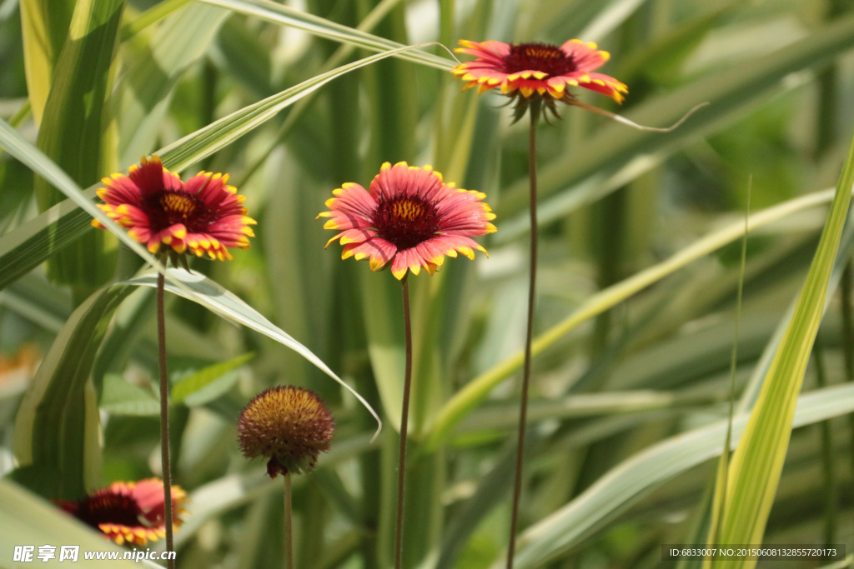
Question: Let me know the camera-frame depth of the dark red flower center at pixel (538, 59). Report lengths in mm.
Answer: Its depth is about 354 millimetres.

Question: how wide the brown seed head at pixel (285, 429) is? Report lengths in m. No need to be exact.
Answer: Around 0.03 metres across.

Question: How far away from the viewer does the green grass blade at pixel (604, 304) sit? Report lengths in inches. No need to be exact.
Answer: The camera is 17 inches from the green grass blade at pixel (604, 304).

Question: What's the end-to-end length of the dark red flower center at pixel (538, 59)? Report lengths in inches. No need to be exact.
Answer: It comes to about 1 inch.

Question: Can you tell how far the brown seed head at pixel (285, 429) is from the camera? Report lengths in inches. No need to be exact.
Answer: 12 inches from the camera.

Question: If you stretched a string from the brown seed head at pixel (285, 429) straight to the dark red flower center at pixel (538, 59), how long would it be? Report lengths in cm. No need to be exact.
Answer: 16 centimetres or so.

